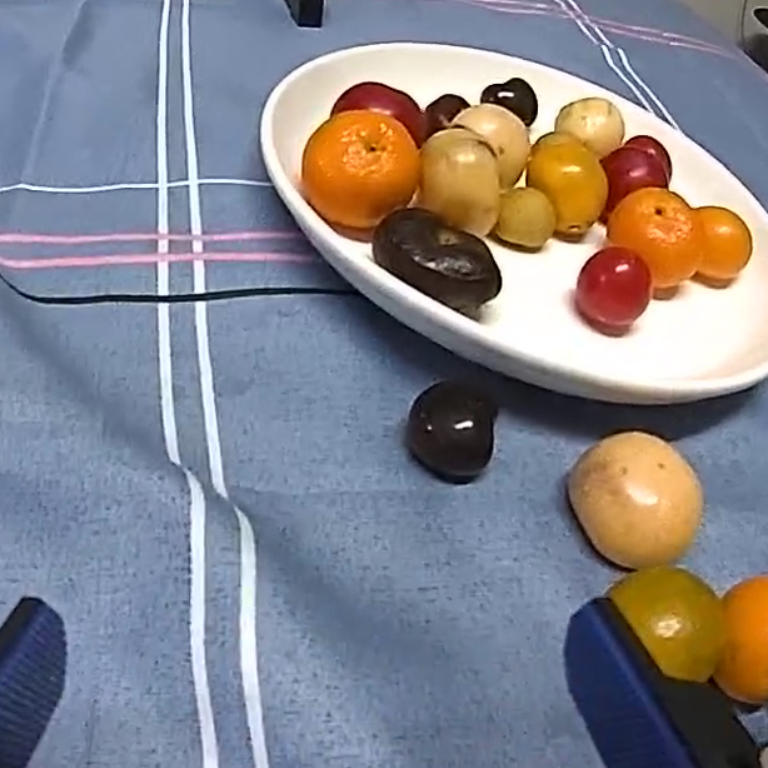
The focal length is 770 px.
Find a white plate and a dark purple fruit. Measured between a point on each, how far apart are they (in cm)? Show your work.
White plate: pixel (698, 343), depth ≈ 30.3 cm
Dark purple fruit: pixel (448, 433), depth ≈ 23.6 cm
Offset in the image plane ≈ 13.0 cm
Depth offset = 30.3 − 23.6 = 6.7 cm
Distance = √(offset in the image plane² + depth offset²) = √(13.0² + 6.7²) = 14.6 cm
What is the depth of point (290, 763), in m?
0.173
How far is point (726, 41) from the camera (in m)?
0.593
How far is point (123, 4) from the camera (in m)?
0.451
